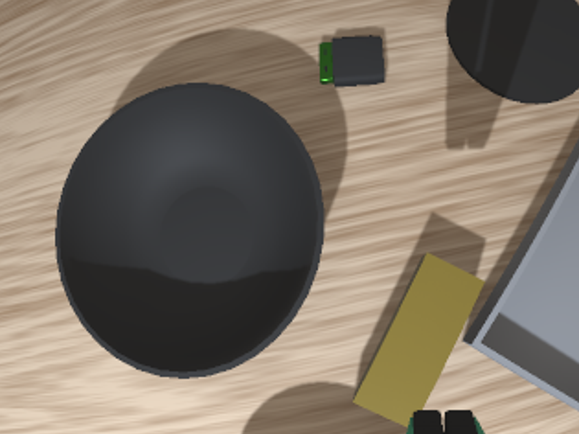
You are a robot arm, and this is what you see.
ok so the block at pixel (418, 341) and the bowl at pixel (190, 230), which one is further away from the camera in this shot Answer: The bowl.
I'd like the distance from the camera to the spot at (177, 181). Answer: 269 mm.
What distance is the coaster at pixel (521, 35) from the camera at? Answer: 253 mm.
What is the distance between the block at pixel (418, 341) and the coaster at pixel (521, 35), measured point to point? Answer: 193 mm.
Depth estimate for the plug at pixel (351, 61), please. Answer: 258 mm.
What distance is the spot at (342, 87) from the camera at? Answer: 268 mm.
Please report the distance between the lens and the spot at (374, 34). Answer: 271 mm.
